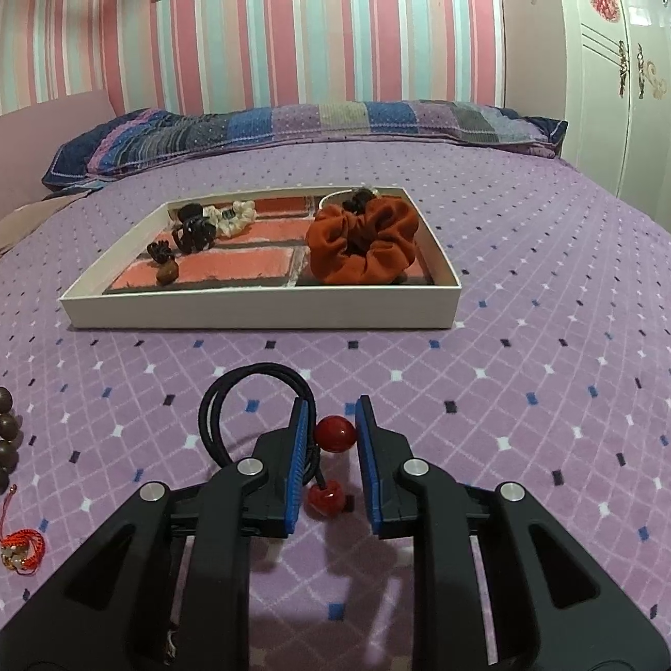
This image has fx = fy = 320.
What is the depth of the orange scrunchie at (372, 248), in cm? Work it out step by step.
True size ≈ 8.4 cm
Edge pixels: (306, 240), (413, 240)
Apparent size = 413 - 306 = 107 px
Depth = focal length × true size / apparent size = 320 × 8.4 / 107 = 25.1 cm
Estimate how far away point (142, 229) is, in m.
0.34
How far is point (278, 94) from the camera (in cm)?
132.3
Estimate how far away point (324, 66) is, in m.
1.22
